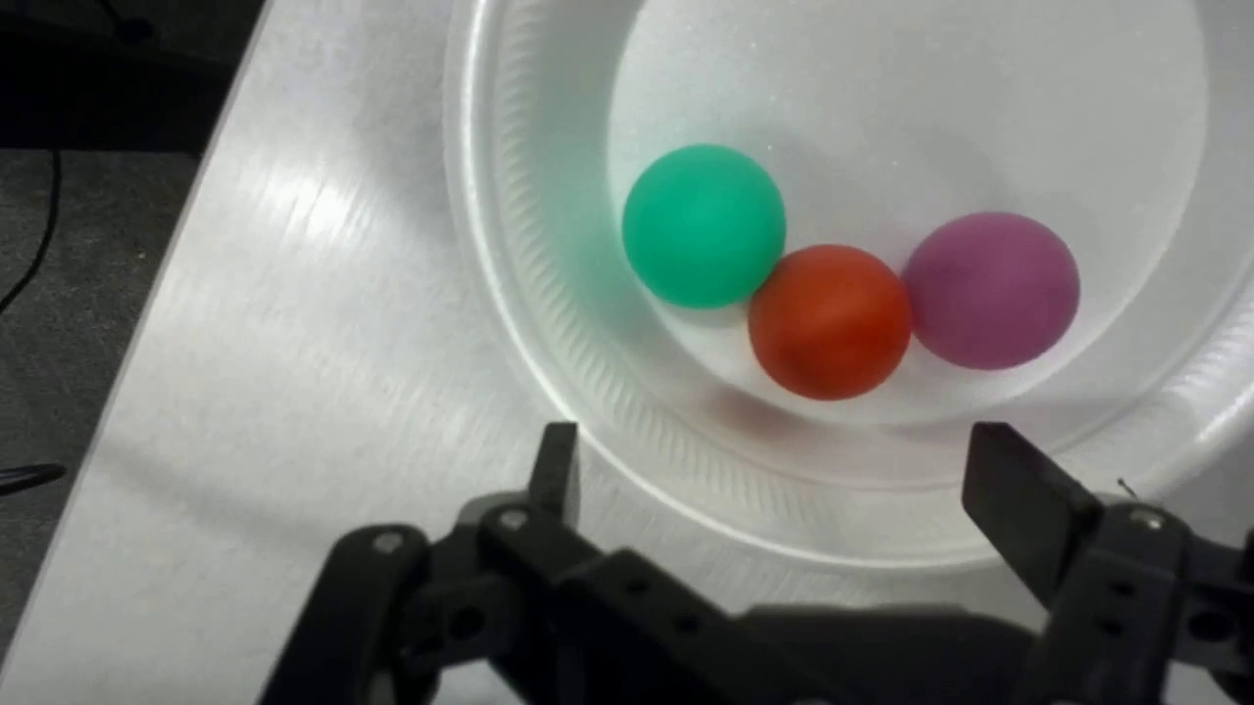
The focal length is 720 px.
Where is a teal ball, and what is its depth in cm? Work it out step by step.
Location: (704, 225)
Opposite edges: (620, 227), (786, 227)
Apparent span = 786 − 620 = 166 px
Physical span ≈ 4.1 cm
Depth = focal length × physical span ÷ apparent span = 720 × 4.1 ÷ 166 = 17.8 cm
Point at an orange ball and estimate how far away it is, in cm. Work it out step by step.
Location: (830, 321)
Opposite edges: (781, 386), (880, 260)
Apparent span = √((880 − 781)² + (386 − 260)²) = 160 px
Physical span ≈ 3.8 cm
Depth = focal length × physical span ÷ apparent span = 720 × 3.8 ÷ 160 = 17.1 cm
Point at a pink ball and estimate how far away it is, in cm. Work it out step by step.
Location: (990, 292)
Opposite edges: (975, 214), (1011, 368)
Apparent span = √((1011 − 975)² + (368 − 214)²) = 158 px
Physical span ≈ 3.8 cm
Depth = focal length × physical span ÷ apparent span = 720 × 3.8 ÷ 158 = 17.3 cm
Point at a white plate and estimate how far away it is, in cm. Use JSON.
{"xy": [534, 324], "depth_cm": 18.6}
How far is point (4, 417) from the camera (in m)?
1.00
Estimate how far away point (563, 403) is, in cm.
19.1
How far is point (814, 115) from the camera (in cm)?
18.6
